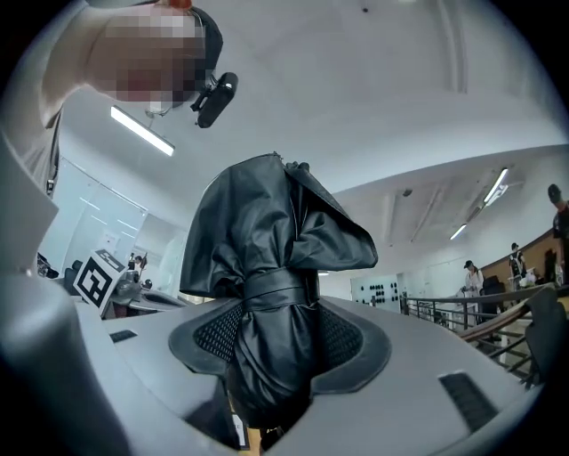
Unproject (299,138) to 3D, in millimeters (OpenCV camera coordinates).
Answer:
(272, -1554, 2050)

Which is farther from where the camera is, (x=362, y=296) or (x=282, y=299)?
(x=362, y=296)

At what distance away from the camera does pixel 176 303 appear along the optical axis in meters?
0.188

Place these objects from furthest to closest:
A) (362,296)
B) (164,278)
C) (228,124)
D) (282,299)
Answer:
(362,296), (164,278), (228,124), (282,299)

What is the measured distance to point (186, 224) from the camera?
8.145ft

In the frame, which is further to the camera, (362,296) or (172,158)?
(362,296)

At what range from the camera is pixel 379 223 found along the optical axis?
4045 millimetres

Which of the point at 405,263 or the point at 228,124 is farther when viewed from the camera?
the point at 405,263

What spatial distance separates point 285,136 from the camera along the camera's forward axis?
6.823 feet

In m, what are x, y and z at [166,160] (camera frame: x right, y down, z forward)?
(-2.591, -1.515, 2.238)

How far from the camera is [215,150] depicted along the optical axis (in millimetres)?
2276

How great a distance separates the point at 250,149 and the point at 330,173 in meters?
1.785

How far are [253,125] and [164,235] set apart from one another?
292.6 cm

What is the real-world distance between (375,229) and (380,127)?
4041 millimetres

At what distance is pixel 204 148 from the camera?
2.231 m

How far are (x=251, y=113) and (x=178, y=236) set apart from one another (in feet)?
9.139

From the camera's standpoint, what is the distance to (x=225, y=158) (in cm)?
244.4

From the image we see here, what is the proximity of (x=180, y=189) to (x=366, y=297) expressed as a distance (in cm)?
884.3

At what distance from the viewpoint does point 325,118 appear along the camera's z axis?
5.733 ft

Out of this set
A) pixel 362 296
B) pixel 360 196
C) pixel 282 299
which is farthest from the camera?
pixel 362 296

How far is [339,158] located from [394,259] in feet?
18.925

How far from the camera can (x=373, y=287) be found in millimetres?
6036

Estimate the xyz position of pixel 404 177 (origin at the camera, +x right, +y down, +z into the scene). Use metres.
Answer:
(1.009, -0.429, 0.860)
